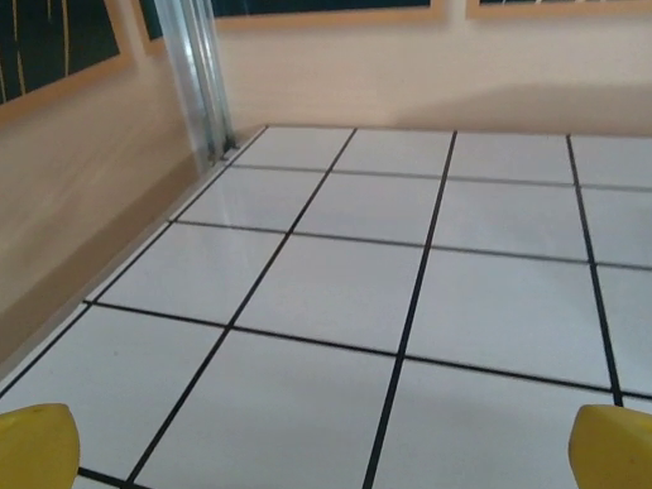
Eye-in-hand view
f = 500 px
Which would the camera see as farther away: the spot at pixel (x=335, y=349) or the spot at pixel (x=129, y=308)? spot at pixel (x=129, y=308)
Which one is closer up, the spot at pixel (x=621, y=23) or the spot at pixel (x=18, y=356)? spot at pixel (x=18, y=356)
The spot at pixel (x=621, y=23) and the spot at pixel (x=18, y=356): distance? I need it in centimeters. Round it. Leave out the unit. 50
Check whether the distance from the camera to the spot at pixel (x=586, y=338) is below 40 cm. Write 1 for yes and 0 for no. 1
What is the distance between the camera and the spot at pixel (x=292, y=355)? I need it in centimeters. Round it. Leave out the unit. 27
Guess how far the spot at pixel (x=440, y=317) is from the lens. I need it in centimeters. Round it. Leave out the unit. 28
What's the distance between the spot at pixel (x=292, y=355) and the spot at pixel (x=586, y=338)? I need it in centimeters. Round it. Leave out the unit. 15
